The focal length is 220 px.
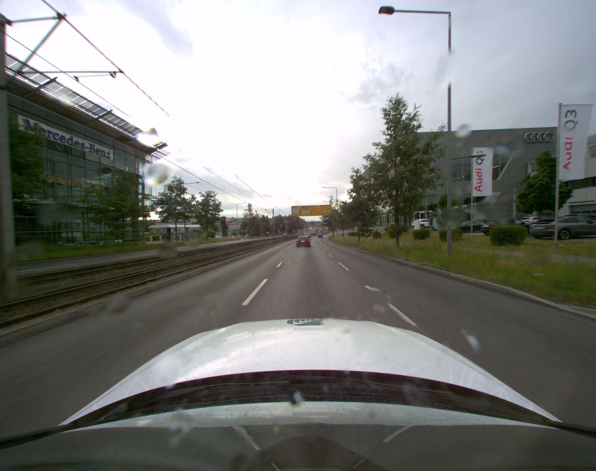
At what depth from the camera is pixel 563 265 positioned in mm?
6543

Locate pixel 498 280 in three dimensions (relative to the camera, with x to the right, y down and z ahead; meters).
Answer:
(5.59, 1.31, 6.36)

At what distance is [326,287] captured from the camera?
6.48 metres

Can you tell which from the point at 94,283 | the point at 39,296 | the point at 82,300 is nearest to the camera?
the point at 82,300

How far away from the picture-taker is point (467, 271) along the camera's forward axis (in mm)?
7704

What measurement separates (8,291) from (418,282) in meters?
12.5

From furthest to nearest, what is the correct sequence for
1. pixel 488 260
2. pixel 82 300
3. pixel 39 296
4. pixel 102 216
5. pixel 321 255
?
pixel 102 216 → pixel 321 255 → pixel 488 260 → pixel 39 296 → pixel 82 300

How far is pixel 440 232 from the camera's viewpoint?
2189 cm

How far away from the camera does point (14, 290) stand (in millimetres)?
6047

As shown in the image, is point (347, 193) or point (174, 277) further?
point (347, 193)

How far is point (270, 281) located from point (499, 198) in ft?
185

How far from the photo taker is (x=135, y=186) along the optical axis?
27129mm

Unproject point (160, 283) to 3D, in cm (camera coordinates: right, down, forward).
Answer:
(-428, 146, 672)

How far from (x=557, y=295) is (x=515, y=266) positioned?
218 cm

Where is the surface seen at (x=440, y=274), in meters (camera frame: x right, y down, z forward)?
(5.11, 1.47, 8.23)

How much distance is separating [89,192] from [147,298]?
28.0m

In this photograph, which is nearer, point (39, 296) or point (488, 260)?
point (39, 296)

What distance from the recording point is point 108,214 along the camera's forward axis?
2599cm

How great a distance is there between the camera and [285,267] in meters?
10.5

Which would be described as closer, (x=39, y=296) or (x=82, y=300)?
(x=82, y=300)

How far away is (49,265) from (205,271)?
556 inches

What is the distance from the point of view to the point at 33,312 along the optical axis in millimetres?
5101

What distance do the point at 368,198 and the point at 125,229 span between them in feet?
93.8
